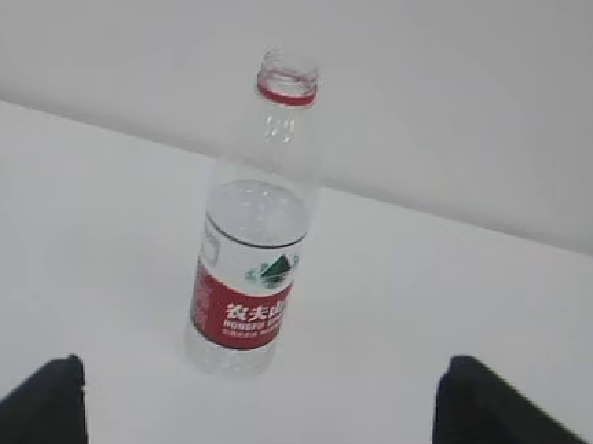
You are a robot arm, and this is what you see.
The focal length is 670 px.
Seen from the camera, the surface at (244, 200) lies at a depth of 14.5 in.
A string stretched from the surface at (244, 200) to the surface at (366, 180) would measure 12.8 in.
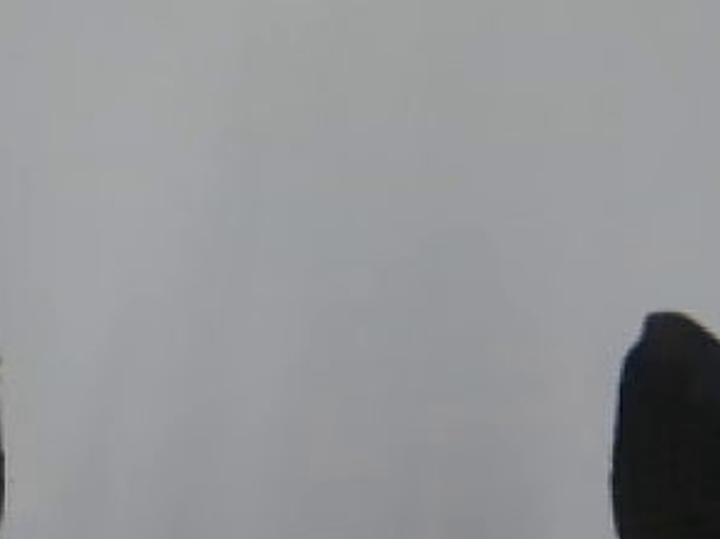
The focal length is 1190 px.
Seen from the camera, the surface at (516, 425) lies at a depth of 14.2 in.
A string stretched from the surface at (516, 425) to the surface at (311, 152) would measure 4.4 in.
